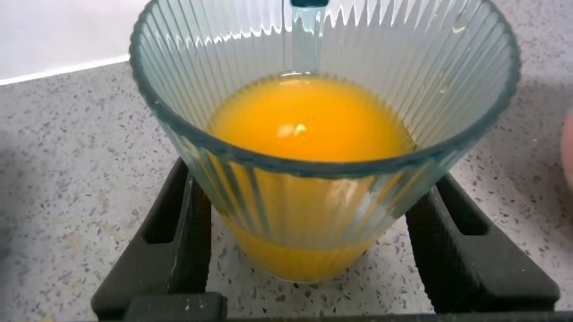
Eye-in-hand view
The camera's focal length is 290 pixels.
If I'm looking through this camera, how far away is the point at (532, 159)? about 18.1cm
If I'm looking through this camera, how far away is the point at (288, 87)? about 12.2cm
If I'm looking through this camera, how far away is the point at (315, 228)? about 6.6cm
If I'm looking through this camera, how far away is the point at (161, 29)? about 8.0cm
If I'm looking through this camera, how far away is the point at (349, 251)? about 8.6cm
